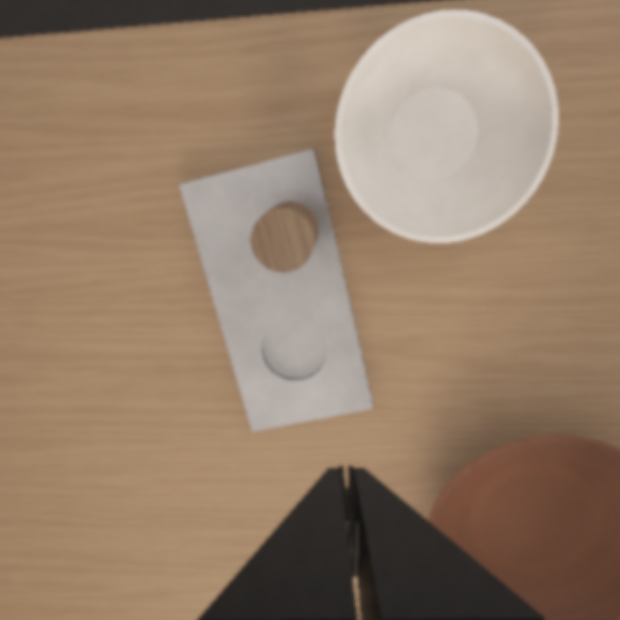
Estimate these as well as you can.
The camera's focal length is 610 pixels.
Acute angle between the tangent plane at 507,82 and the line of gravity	35°
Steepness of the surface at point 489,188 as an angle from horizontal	54°
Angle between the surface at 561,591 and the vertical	56°
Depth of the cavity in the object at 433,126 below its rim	52 millimetres
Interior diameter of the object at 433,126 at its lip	123 millimetres
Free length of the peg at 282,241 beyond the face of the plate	53 millimetres
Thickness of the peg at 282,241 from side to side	40 millimetres
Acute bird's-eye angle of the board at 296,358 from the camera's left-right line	76°
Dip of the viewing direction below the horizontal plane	75°
